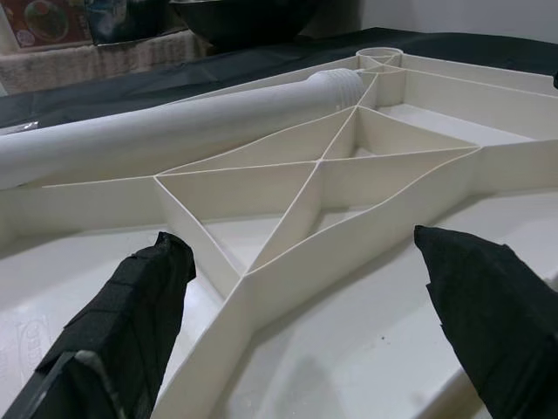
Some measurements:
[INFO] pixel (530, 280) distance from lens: 7 cm
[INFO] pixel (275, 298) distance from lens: 14 cm
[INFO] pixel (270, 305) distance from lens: 14 cm
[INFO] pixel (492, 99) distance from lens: 31 cm
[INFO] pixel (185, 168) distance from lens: 22 cm
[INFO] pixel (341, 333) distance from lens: 14 cm
